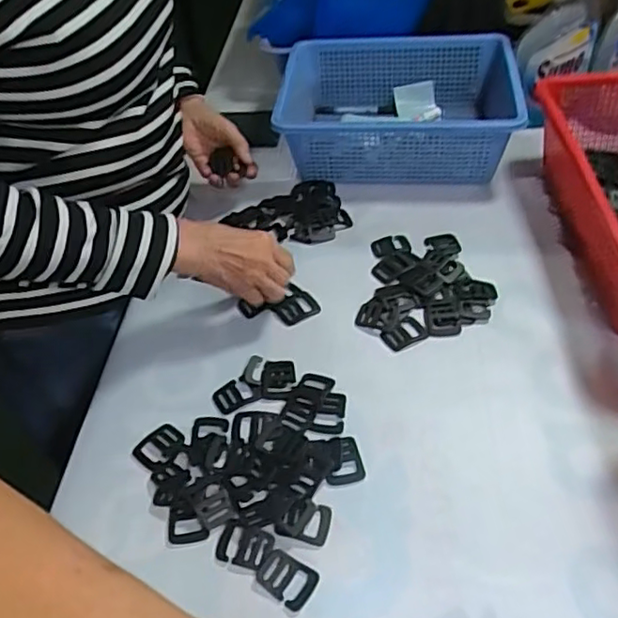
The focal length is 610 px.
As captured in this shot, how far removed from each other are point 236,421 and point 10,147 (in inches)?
12.36

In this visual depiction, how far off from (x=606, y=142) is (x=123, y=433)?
2.219 feet

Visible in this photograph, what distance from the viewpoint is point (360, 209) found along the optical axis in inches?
30.67

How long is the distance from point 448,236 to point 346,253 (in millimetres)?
123

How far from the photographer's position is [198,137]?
755 millimetres

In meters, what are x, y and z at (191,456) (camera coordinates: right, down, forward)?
(-0.105, 0.132, 0.547)

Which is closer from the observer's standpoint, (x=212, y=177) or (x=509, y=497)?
(x=509, y=497)

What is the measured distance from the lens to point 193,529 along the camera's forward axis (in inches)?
19.88

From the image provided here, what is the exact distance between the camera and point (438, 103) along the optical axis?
906mm

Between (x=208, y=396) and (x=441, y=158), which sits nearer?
(x=208, y=396)

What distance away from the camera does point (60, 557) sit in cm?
26.7

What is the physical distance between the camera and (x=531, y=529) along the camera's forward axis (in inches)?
19.02

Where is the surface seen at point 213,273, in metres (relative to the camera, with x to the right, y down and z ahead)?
(-0.091, -0.034, 0.584)

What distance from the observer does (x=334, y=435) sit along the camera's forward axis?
554 mm

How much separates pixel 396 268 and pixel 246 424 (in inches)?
9.98

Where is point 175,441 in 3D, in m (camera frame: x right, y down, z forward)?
(-0.123, 0.122, 0.563)

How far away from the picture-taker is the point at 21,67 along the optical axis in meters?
0.469

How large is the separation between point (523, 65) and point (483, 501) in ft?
1.895

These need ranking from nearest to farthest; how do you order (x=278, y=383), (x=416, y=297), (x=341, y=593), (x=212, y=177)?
(x=341, y=593) < (x=278, y=383) < (x=416, y=297) < (x=212, y=177)

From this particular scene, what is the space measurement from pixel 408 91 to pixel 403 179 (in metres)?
0.186

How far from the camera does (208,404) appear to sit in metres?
0.590

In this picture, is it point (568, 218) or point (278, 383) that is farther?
point (568, 218)

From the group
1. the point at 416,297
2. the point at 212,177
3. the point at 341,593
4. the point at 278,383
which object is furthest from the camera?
the point at 212,177
